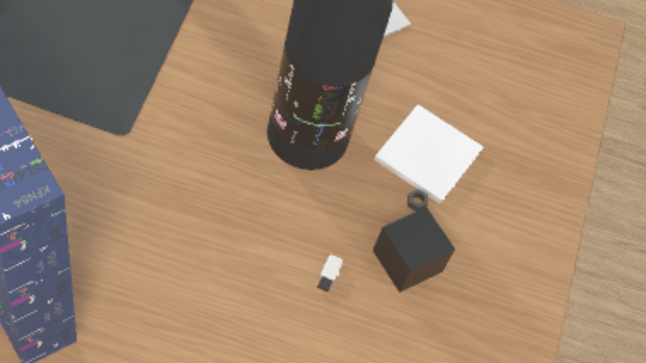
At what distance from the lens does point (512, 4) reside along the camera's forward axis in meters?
1.391

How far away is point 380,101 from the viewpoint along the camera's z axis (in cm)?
129.7

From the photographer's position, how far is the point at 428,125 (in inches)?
50.40

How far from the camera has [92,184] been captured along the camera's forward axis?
1193 millimetres

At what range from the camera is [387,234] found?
1157 mm

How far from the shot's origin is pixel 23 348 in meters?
1.047
